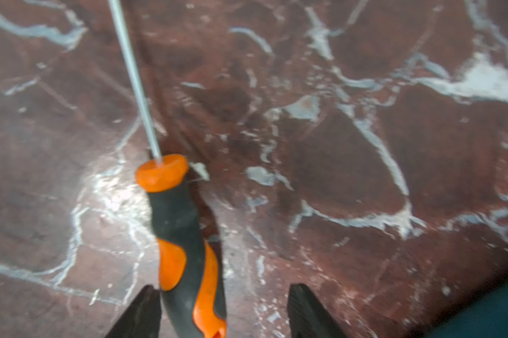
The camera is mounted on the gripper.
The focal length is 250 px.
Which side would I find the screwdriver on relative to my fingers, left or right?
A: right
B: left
B: left

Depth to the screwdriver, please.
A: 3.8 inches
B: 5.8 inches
A: 3.8 inches

